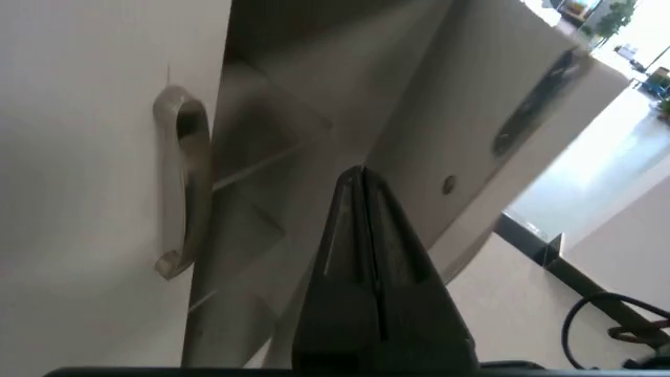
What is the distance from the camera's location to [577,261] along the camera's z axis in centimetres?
119.7
